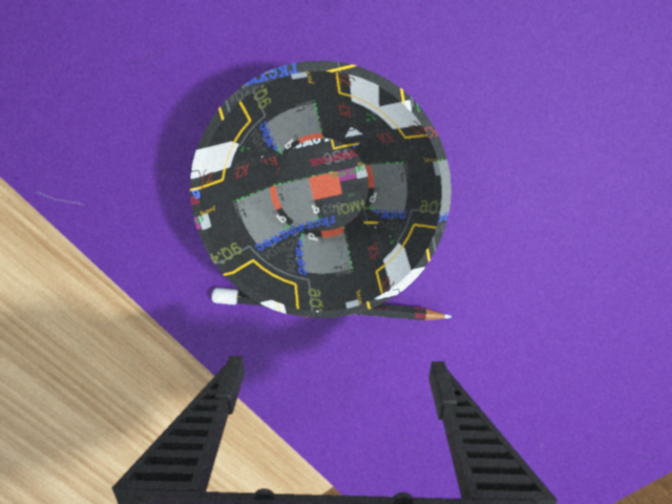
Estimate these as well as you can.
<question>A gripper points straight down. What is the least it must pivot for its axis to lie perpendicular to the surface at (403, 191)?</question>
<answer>54°</answer>
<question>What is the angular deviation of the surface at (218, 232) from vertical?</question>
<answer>30°</answer>
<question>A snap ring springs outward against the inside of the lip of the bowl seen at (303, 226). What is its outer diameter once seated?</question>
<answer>9.0 centimeters</answer>
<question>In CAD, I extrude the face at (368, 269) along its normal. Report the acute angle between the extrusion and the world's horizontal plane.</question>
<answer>34°</answer>
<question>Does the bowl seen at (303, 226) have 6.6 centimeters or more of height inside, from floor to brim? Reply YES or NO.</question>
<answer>NO</answer>
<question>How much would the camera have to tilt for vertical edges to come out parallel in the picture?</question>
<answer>71°</answer>
